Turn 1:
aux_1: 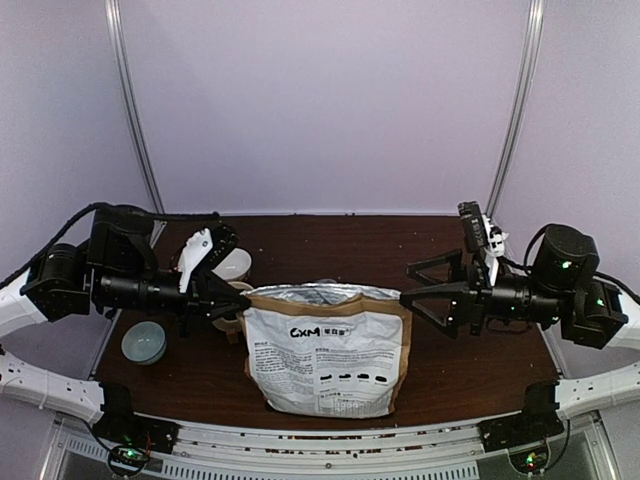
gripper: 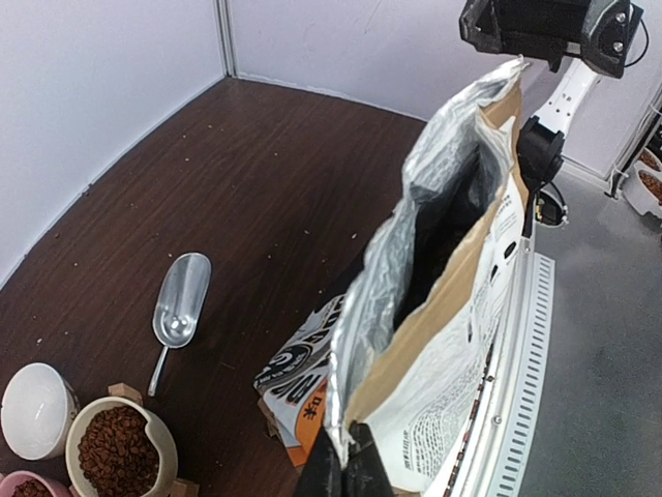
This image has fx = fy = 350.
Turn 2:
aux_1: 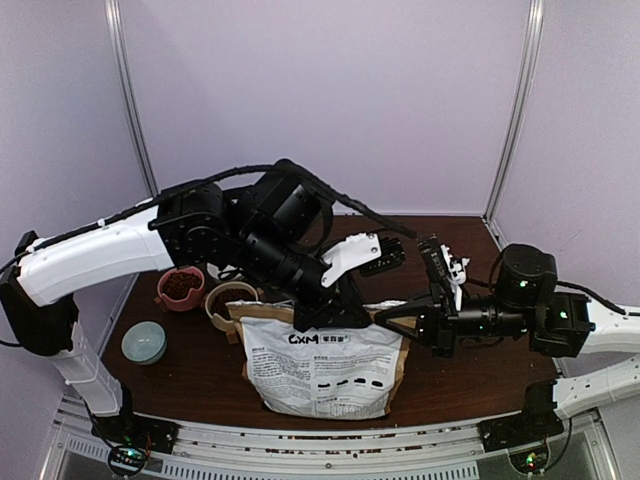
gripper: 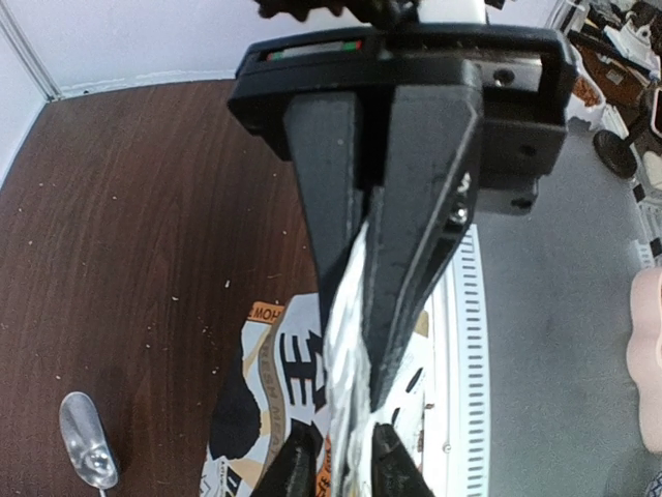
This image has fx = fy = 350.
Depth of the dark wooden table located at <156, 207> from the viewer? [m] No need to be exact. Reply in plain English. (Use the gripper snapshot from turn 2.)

The range from the camera to the dark wooden table located at <156, 207> is 0.43 m.

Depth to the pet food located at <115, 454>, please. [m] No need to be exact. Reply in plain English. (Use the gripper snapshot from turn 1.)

The camera is separated from the pet food located at <115, 454> by 0.27 m.

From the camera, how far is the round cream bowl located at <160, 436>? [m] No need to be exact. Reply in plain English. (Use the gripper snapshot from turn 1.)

In camera coordinates, the round cream bowl located at <160, 436> has a depth of 0.28 m.

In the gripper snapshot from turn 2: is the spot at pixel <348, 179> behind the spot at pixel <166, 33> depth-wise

no

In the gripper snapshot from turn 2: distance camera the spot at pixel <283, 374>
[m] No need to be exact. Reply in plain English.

Seen from the camera, the spot at pixel <283, 374> lies at a depth of 0.18 m.

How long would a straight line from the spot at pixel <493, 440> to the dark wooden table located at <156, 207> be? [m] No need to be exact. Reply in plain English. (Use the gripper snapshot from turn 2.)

The estimated distance from the dark wooden table located at <156, 207> to the spot at pixel <493, 440> is 0.52 m.

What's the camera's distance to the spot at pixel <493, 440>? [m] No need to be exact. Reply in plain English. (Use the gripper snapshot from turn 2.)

Along the camera's viewing axis, the spot at pixel <493, 440> is 0.34 m out.

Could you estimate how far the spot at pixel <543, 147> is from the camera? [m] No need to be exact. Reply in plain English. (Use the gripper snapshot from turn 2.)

From the lens, the spot at pixel <543, 147> is about 0.09 m away.

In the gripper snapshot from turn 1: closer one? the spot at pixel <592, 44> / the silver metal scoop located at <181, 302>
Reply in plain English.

Between the spot at pixel <592, 44> and the silver metal scoop located at <181, 302>, the one more in the foreground is the spot at pixel <592, 44>.

